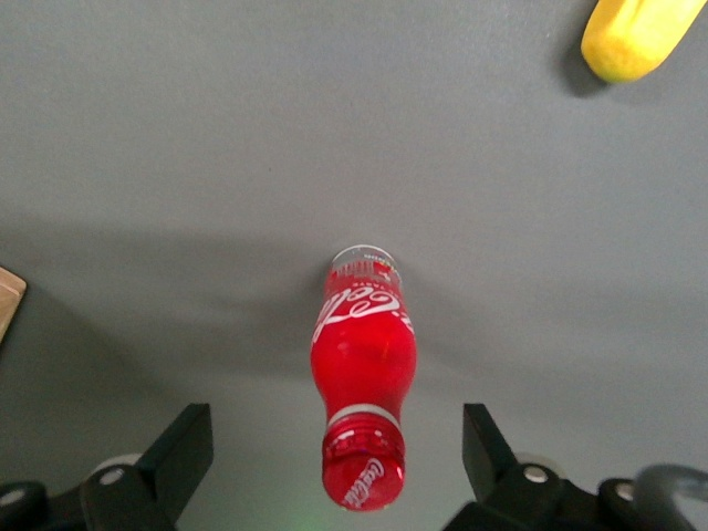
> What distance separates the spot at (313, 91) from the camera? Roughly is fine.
27 centimeters
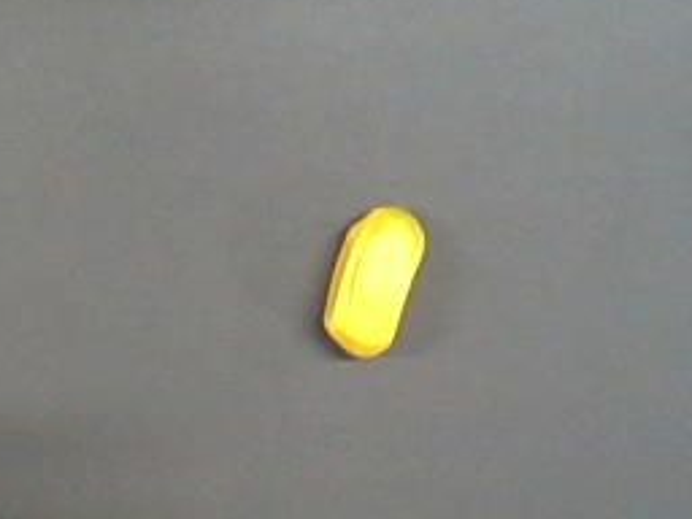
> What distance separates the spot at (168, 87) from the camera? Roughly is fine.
58 centimeters
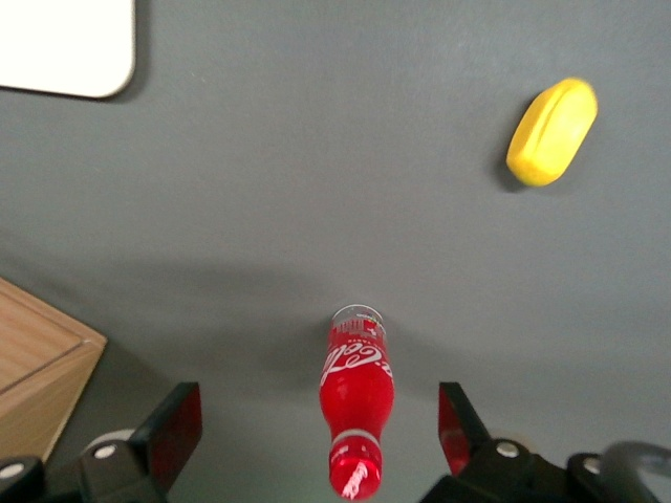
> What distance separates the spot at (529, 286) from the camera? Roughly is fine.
37 centimeters
